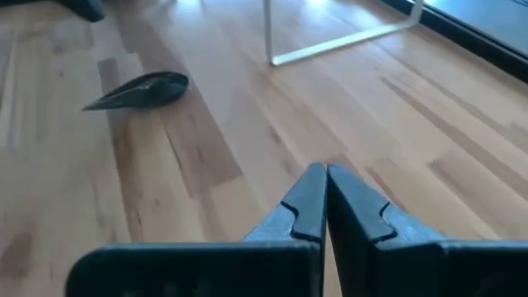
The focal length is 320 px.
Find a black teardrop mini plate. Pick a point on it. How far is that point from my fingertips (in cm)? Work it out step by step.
Where the fingertips would meet: at (328, 176), depth ~ 10.9 cm
Black teardrop mini plate: at (139, 91), depth ~ 29.8 cm
Ahead = object depth - fingertip depth = 29.8 - 10.9 = 18.9 cm
Right of the fingertips ~ -16.0 cm
Down from the fingertips ~ -4.7 cm
Straight-line distance = sqrt(ahead**2 + right**2 + down**2) = sqrt(18.9**2 + (-16.0)**2 + (-4.7)**2) = 25.2 cm
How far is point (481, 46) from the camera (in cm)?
38.3
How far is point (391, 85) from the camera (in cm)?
34.2
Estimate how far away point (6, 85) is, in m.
0.331
